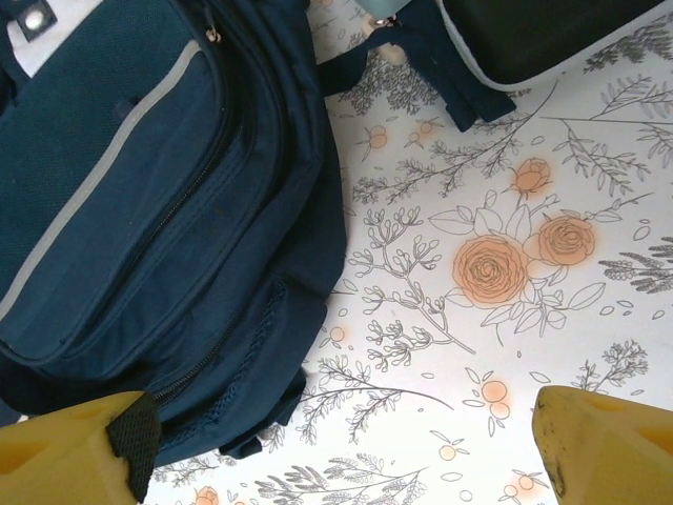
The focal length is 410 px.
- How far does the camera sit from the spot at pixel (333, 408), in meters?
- 0.248 m.
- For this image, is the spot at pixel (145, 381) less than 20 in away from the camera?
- Yes.
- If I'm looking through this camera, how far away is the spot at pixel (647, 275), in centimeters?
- 20.0 cm.
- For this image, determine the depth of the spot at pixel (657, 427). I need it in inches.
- 2.8 in.
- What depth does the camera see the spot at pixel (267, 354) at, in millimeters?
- 216 mm.
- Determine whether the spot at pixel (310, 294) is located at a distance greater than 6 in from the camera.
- Yes.
